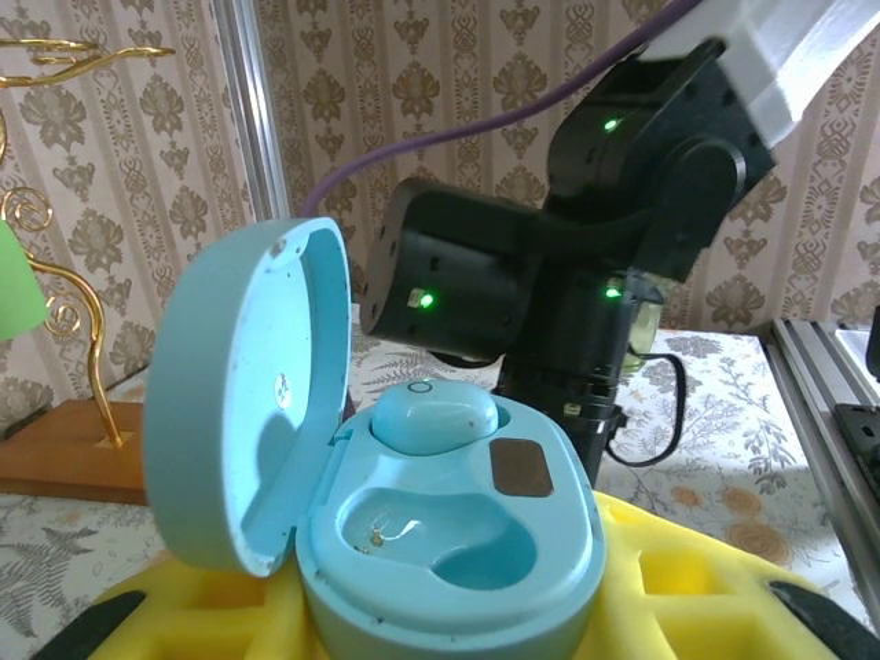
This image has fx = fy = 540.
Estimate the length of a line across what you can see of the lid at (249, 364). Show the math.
Real span ≈ 3.9 cm
Endpoints: (219, 568), (271, 221)
Span in pixels = √((271 - 219)² + (568 - 221)²) = 351 px
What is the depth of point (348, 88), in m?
0.744
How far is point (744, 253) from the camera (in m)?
0.657
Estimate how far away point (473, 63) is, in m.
0.675
